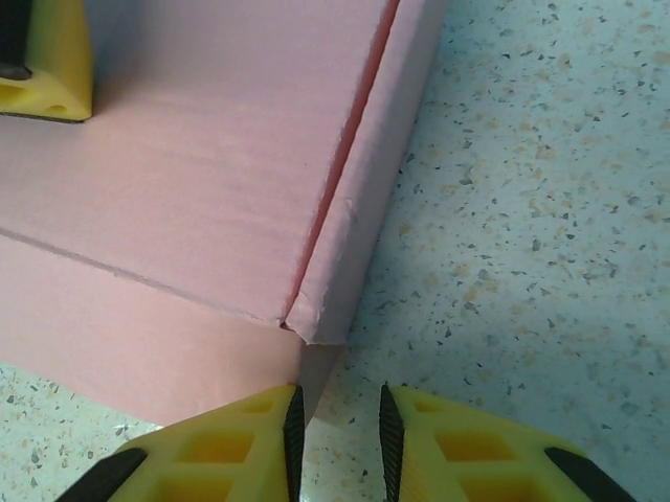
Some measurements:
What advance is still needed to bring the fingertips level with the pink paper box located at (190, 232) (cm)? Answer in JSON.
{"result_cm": 1.8}
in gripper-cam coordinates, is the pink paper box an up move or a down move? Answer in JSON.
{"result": "up"}
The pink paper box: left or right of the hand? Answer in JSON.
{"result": "left"}
